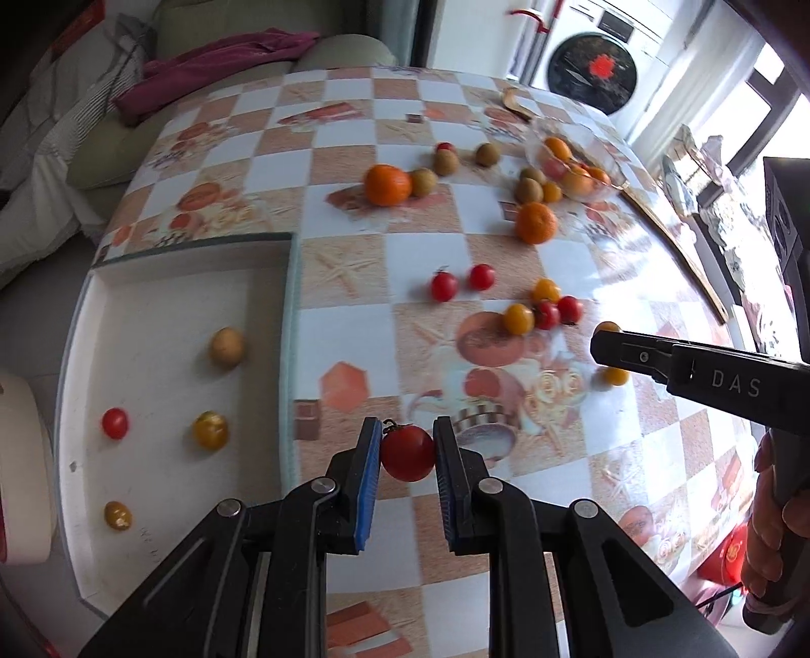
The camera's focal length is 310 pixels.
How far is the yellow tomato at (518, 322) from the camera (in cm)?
21.0
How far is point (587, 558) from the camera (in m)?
0.046
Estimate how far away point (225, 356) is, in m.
0.163
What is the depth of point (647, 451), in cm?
19.6
